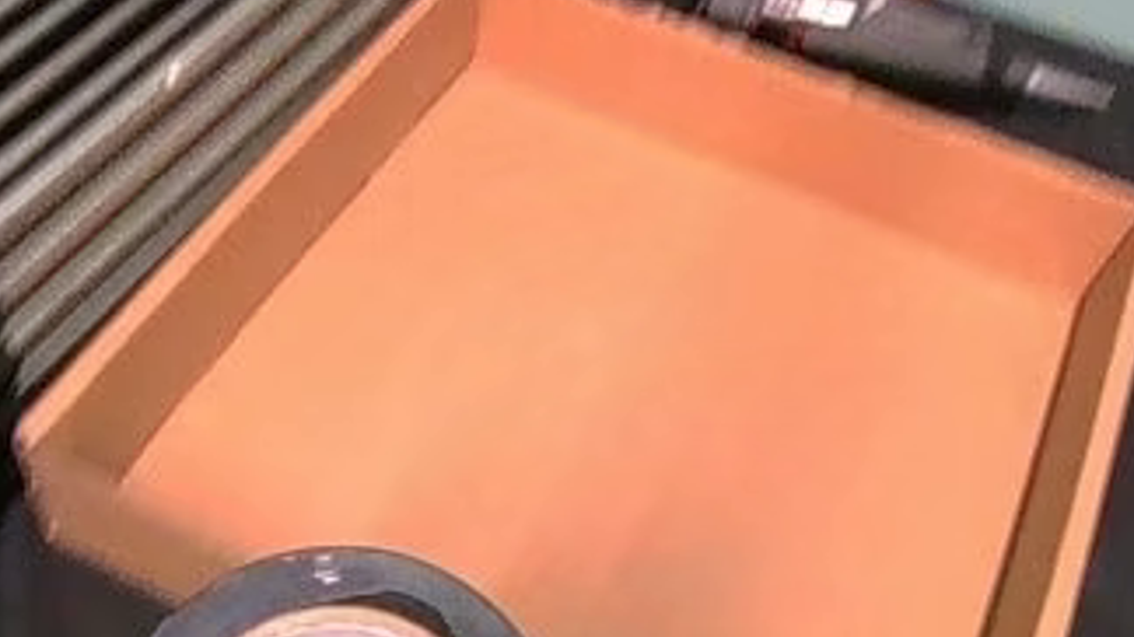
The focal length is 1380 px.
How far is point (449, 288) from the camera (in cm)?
36.2
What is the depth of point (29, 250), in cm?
27.7
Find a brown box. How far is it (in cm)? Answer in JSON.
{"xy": [715, 348], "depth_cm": 35.5}
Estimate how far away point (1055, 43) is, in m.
0.451
